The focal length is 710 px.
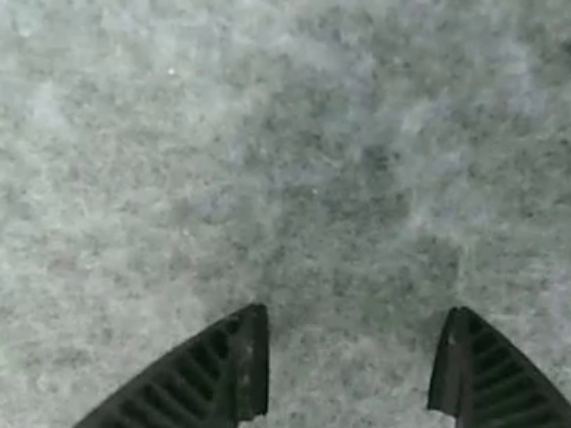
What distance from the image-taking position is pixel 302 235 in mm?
123

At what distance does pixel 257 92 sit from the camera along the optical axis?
116 millimetres

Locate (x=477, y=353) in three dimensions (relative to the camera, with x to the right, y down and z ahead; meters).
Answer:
(0.030, 0.022, 0.112)

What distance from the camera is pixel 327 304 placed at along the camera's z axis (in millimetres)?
127

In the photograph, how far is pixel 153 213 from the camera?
12.3 centimetres

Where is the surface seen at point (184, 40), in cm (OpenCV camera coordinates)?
(-1.6, -2.8, 11.4)

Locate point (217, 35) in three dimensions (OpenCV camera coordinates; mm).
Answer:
(-11, -28, 114)

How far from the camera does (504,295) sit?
125mm

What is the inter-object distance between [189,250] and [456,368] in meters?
0.049

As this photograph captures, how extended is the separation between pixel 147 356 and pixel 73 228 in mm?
26

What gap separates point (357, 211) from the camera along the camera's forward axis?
4.79 inches

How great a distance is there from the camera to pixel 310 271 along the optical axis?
12.5 centimetres

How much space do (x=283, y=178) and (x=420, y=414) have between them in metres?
0.052

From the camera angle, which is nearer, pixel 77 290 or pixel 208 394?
pixel 208 394

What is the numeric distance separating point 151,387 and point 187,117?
4.4cm

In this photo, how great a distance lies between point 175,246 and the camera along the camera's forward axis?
4.89 inches

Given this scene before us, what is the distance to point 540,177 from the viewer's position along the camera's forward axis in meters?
0.119

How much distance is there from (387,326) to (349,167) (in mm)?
30

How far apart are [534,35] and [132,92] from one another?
6.5cm

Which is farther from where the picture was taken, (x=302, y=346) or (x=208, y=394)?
(x=302, y=346)

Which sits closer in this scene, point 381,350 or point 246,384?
point 246,384
